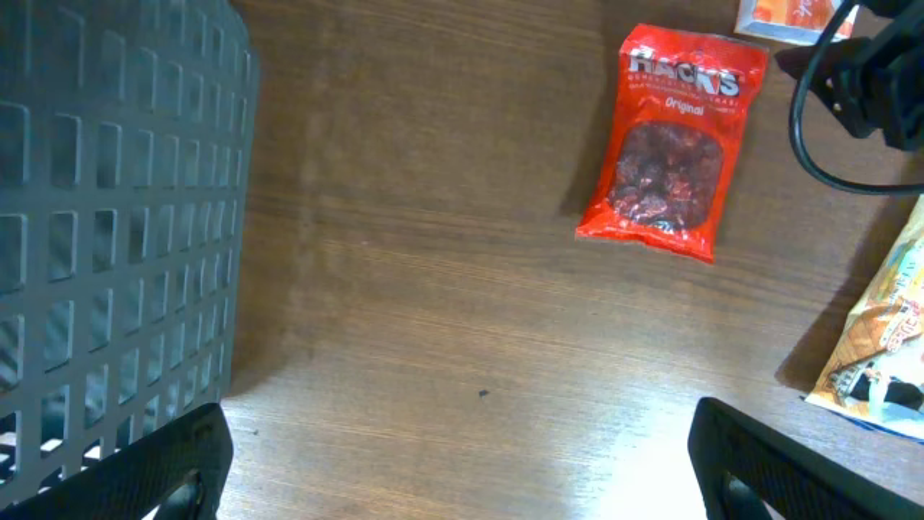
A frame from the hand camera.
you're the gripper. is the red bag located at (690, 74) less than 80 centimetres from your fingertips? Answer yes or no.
yes
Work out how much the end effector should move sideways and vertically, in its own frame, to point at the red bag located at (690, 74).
right: 16.9 centimetres, up: 4.4 centimetres
